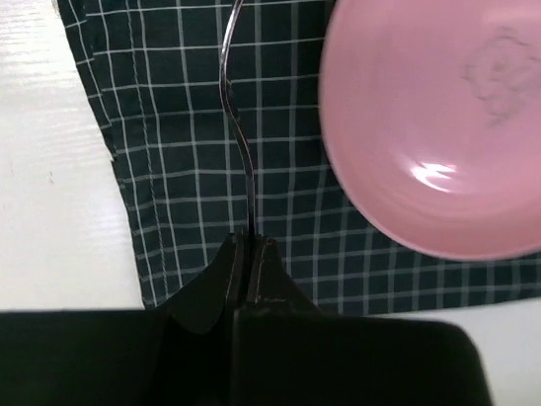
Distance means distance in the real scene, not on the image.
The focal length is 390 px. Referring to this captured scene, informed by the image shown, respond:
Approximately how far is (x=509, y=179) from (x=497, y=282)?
79mm

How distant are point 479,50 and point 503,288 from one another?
163 millimetres

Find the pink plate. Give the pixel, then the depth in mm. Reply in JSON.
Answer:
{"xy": [464, 101], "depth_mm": 205}

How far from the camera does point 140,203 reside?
0.213m

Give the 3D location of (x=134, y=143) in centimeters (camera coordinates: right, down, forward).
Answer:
(-7.0, -3.1, 19.8)

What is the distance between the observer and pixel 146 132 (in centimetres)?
19.7

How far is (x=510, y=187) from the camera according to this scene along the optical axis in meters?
0.229

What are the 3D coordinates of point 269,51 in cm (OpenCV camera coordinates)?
(-0.1, -7.1, 18.3)

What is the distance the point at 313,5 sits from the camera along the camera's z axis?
0.575 ft

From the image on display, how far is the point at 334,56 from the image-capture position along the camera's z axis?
0.175 m

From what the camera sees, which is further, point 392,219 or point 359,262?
point 359,262

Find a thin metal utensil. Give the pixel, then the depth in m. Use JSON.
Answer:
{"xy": [223, 70], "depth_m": 0.181}

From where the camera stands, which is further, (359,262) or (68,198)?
(359,262)

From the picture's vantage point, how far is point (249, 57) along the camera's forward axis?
18.4cm

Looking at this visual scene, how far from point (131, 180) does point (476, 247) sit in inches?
7.82

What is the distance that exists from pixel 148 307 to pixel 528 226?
0.769 ft

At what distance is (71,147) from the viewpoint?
0.670ft

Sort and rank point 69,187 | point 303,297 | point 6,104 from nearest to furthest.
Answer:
1. point 303,297
2. point 6,104
3. point 69,187

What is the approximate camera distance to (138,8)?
169mm
